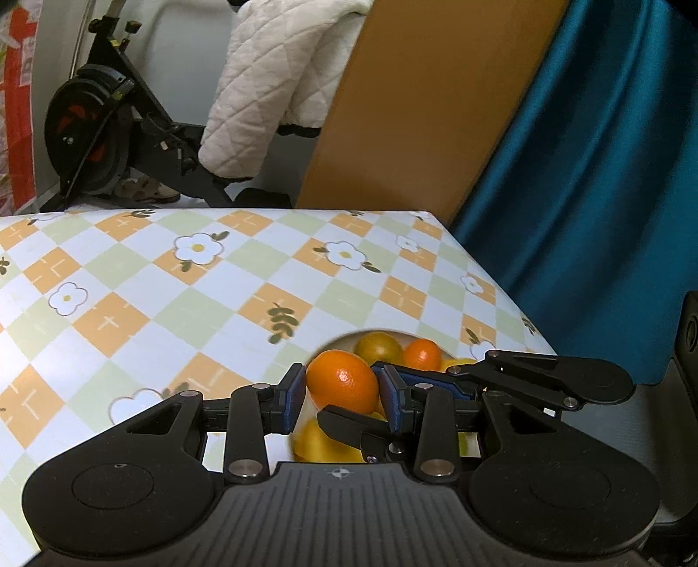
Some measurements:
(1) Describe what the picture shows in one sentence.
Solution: A black gripper holds a round orange fruit above a bowl of fruit on a checkered, flower-patterned tablecloth, with an exercise bike, a brown panel and a blue curtain behind.
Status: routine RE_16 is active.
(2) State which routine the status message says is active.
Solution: The active routine is RE_16.
(3) depth check: the spot at pixel (241, 339) vs the spot at pixel (478, 298), which is farther
Solution: The spot at pixel (478, 298)
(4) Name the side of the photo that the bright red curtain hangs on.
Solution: The curtain on the right is blue, not red.
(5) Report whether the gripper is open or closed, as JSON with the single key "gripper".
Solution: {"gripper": "closed"}
(6) Tell me how far into the scene the spot at pixel (190, 275) sits, measured from the camera.
Solution: 11.8 in
(7) Is it the spot at pixel (292, 528) or the quilt @ (270, 87) that's closer to the camera?
Solution: The spot at pixel (292, 528)
